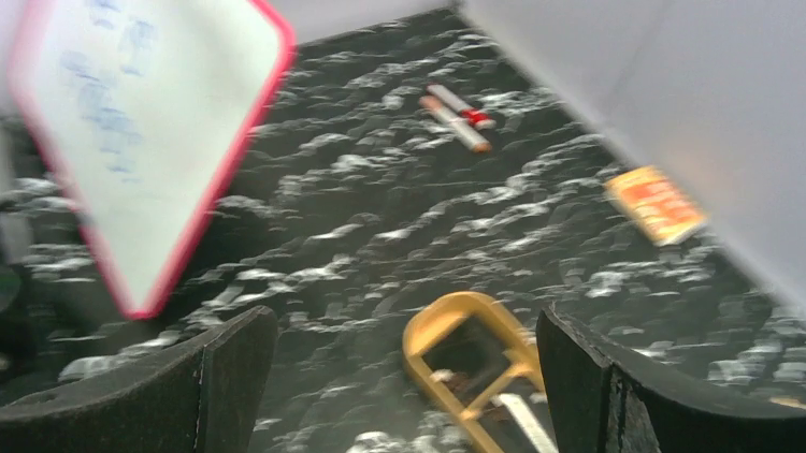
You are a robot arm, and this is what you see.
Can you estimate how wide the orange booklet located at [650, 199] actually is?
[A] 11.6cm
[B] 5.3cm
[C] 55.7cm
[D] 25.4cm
[A] 11.6cm
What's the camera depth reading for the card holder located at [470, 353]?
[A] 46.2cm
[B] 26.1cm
[A] 46.2cm
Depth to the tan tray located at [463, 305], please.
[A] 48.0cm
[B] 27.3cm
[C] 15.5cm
[A] 48.0cm
